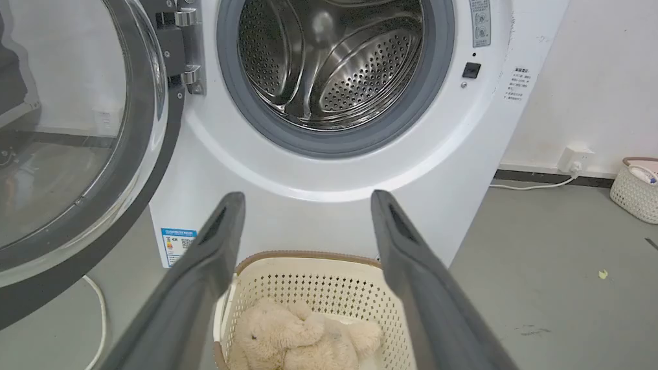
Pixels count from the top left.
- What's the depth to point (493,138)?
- About 51.5 cm from the camera.
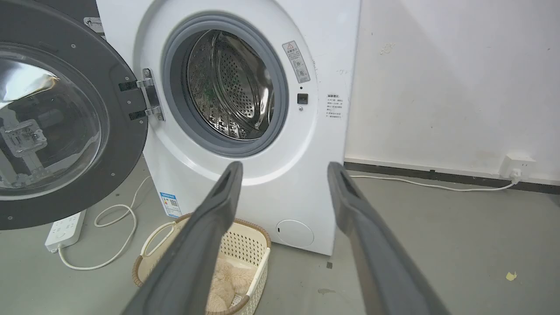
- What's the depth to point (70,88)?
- About 41.0 cm from the camera.
